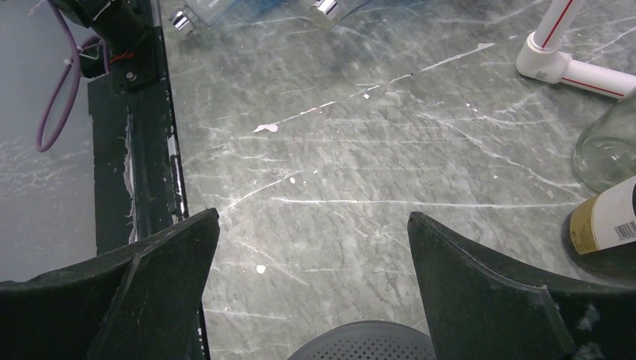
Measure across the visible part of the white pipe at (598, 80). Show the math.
Real span: about 2.5 cm
Edge pixels: (596, 91), (602, 67)
Span in the image = sqrt((602 - 596)^2 + (91 - 67)^2) = 25 px
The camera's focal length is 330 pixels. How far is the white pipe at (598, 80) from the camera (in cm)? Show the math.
Depth = focal length * real span / span in the image = 330 * 2.5 / 25 = 33.0 cm
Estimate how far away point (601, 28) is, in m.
0.394
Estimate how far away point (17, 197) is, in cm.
44.2
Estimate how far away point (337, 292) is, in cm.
33.3
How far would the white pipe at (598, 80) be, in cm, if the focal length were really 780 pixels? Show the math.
Depth = focal length * real span / span in the image = 780 * 2.5 / 25 = 78.0 cm
